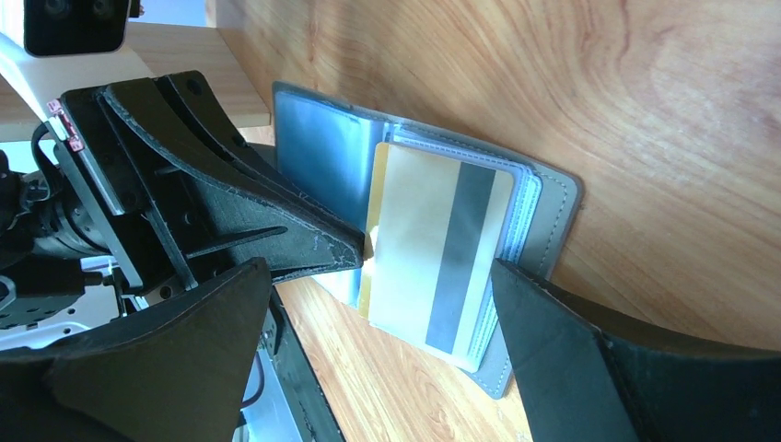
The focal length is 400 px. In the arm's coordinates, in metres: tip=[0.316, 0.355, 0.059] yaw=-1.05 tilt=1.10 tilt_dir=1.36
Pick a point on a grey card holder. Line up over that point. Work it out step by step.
Grey card holder: pixel (332, 131)
Going straight down, the gripper lands at: (427, 252)
Offset right in the picture ≈ -0.038 m
Offset up in the picture ≈ 0.050 m
Picture right, in the arm's axes = (cos(yaw), sin(yaw)) = (cos(-1.05), sin(-1.05)) = (0.498, -0.867)
Picture up, in the arm's axes = (-sin(yaw), cos(yaw)) = (0.867, 0.498)
Move = offset right × picture right + offset up × picture up = -0.038 × (0.498, -0.867) + 0.050 × (0.867, 0.498) = (0.024, 0.058) m
Goal = tip + move = (0.316, 0.355) + (0.024, 0.058) = (0.340, 0.413) m
Distance to move = √(0.024² + 0.058²) = 0.063 m
Lined up before the move (within 0.02 m)? 0.063 ≥ 0.02, so no
